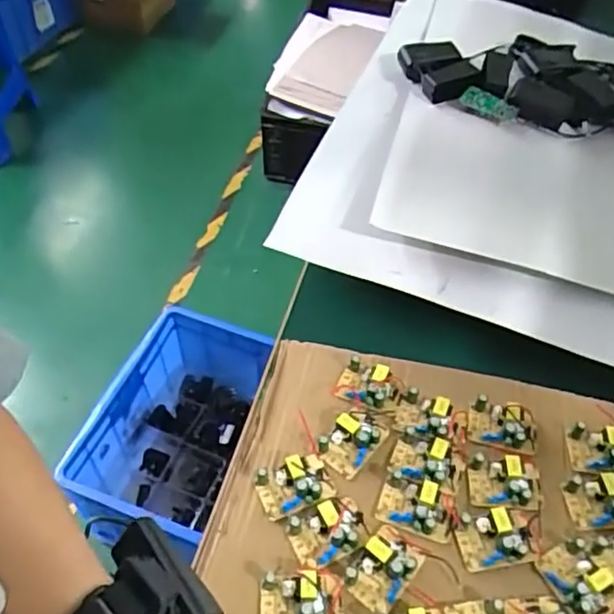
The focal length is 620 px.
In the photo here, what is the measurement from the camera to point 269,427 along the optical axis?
1.590ft

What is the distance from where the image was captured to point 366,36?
79.17 inches

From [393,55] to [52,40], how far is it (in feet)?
6.321

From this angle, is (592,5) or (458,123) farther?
(592,5)

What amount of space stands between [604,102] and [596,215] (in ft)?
0.447

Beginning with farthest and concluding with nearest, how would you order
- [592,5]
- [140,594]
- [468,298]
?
[592,5] > [468,298] > [140,594]

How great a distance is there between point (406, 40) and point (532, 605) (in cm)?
67.1

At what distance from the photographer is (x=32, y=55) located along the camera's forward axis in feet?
7.339

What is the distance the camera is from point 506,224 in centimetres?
80.7

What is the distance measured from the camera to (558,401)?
0.499m

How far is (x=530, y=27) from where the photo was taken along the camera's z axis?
811 millimetres

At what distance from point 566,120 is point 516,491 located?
1.627 ft

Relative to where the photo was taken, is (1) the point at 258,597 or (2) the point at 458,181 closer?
(1) the point at 258,597

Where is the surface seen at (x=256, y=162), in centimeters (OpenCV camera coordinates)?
(-14.9, -42.9, 184.3)

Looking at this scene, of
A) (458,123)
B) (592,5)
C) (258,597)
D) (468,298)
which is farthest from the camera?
(592,5)

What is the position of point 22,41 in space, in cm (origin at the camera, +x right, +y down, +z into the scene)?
(-101.9, -95.1, 223.0)

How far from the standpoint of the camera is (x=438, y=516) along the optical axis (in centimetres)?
43.1

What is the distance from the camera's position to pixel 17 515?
32.2 cm

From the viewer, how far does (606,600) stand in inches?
15.70

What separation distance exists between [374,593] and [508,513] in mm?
109

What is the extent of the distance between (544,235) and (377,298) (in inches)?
10.91

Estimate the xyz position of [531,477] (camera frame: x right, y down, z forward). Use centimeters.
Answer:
(16.3, 12.4, 45.0)
